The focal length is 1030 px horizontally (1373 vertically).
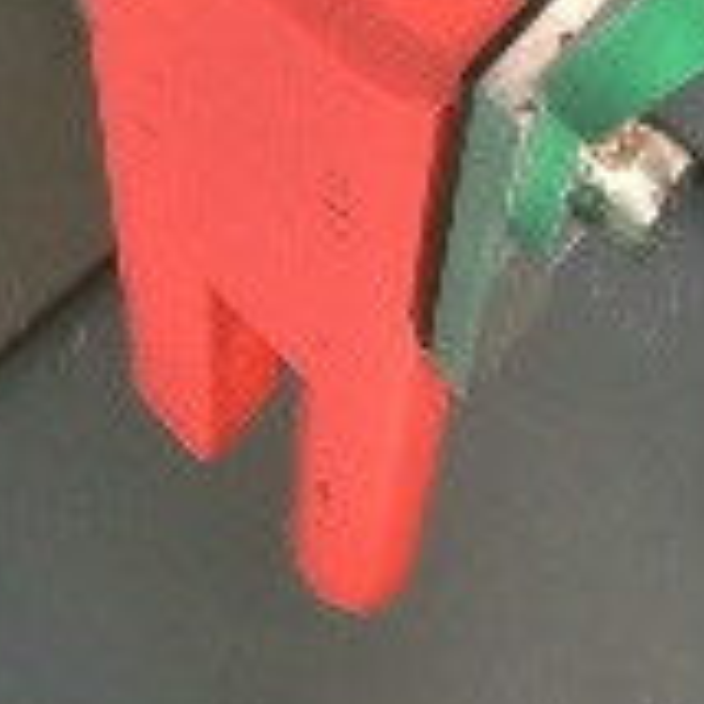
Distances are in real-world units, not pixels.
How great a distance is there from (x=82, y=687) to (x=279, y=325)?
0.141 meters

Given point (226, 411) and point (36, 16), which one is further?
point (36, 16)

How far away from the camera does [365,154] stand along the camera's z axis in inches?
4.77

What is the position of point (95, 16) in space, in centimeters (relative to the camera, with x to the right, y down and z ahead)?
(-3.7, -3.7, 14.5)

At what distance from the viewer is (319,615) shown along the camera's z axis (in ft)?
0.919

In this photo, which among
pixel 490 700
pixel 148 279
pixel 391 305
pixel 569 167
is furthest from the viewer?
pixel 490 700

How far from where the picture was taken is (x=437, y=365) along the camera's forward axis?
14.0 centimetres

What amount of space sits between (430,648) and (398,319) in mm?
156

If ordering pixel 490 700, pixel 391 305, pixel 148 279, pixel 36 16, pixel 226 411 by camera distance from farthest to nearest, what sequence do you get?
pixel 36 16, pixel 490 700, pixel 226 411, pixel 148 279, pixel 391 305

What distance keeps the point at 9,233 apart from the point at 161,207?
0.512 feet

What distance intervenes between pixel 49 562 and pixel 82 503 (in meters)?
0.016

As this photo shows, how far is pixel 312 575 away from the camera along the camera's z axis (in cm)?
19.6

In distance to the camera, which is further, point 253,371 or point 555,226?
point 253,371

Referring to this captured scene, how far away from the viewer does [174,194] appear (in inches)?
6.14

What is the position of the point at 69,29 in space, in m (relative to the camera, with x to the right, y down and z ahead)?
(-0.087, -0.074, 0.307)

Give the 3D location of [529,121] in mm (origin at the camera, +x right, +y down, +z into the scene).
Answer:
(18, -18, 108)

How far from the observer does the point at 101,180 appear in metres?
0.316

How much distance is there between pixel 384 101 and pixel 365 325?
3.2 centimetres

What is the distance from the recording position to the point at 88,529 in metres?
0.285

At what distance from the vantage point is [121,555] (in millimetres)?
282

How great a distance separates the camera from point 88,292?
12.66 inches

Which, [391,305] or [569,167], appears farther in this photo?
[391,305]

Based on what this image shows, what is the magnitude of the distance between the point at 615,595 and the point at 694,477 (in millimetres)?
41
